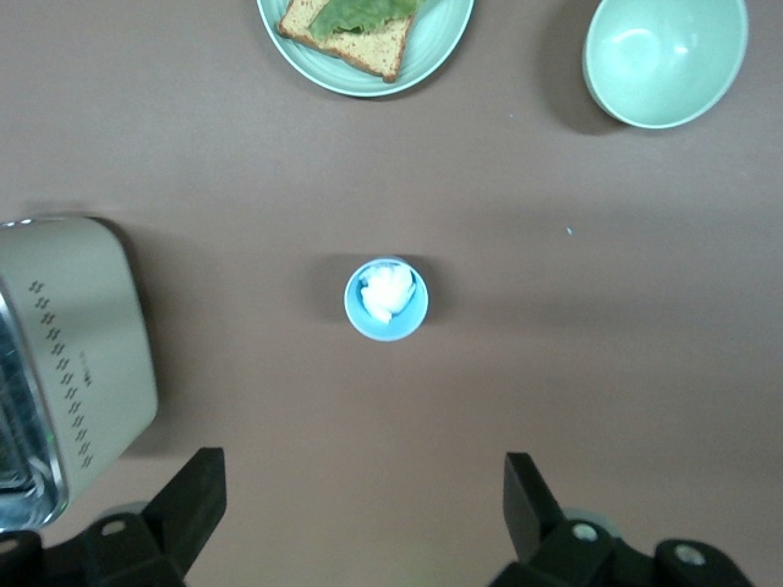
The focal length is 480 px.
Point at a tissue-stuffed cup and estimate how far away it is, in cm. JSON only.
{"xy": [387, 299], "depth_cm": 48.8}
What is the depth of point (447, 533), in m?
0.601
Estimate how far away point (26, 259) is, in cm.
37.4
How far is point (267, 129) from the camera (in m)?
0.476
